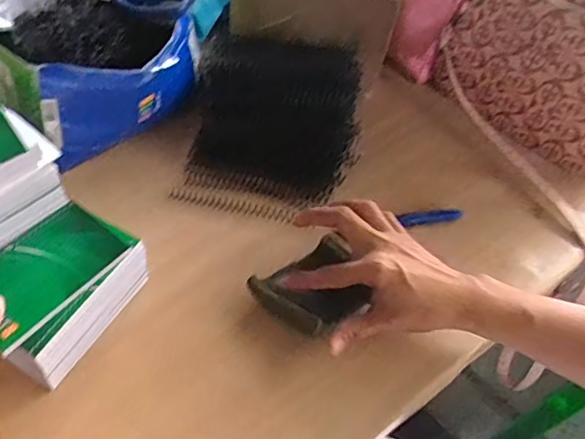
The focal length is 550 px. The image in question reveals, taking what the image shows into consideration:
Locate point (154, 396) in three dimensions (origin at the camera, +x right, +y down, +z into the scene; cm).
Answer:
(-11.7, 14.9, 45.0)

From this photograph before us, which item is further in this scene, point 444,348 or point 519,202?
point 519,202

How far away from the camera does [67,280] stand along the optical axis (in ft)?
1.39

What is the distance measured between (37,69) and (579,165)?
1.867 feet

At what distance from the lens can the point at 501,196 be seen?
640 millimetres

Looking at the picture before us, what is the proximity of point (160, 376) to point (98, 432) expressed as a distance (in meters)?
0.07

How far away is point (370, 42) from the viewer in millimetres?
727

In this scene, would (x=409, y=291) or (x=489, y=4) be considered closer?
(x=409, y=291)

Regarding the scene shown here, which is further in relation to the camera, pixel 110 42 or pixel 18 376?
pixel 110 42

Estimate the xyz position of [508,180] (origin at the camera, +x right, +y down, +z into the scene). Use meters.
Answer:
(0.226, -0.042, 0.648)

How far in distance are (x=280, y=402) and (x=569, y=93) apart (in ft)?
1.42

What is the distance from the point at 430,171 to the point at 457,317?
236 mm

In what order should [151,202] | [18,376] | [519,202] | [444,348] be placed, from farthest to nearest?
[519,202], [151,202], [444,348], [18,376]

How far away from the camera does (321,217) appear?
49.9 cm

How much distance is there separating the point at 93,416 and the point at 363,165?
0.40m

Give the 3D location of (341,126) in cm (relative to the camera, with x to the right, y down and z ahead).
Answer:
(4.8, -9.7, 59.8)

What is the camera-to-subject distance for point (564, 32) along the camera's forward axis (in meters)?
0.59

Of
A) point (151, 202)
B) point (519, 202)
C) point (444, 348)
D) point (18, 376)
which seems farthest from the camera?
point (519, 202)

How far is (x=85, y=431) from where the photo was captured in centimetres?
42.1

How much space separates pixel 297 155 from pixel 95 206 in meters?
0.22

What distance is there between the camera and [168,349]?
0.47 metres

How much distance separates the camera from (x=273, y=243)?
0.54 metres

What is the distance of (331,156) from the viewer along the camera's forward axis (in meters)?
0.61
